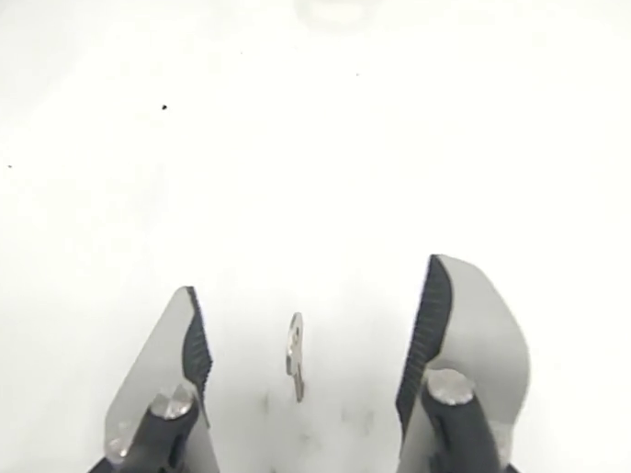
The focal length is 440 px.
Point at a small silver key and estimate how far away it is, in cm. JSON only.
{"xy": [295, 357], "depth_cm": 15.3}
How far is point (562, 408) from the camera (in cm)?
15.1
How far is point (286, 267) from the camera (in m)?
0.163
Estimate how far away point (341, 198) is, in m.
0.170
